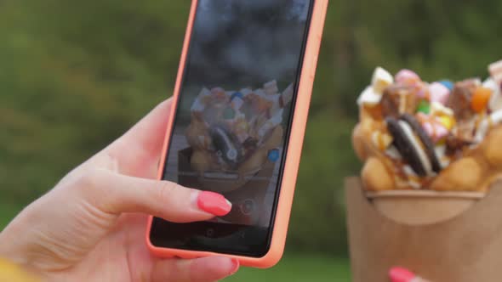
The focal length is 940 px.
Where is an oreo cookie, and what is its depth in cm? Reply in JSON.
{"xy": [413, 144], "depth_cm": 58.1}
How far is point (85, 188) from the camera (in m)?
0.473
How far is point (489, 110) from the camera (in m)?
0.589
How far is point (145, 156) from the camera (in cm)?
54.4
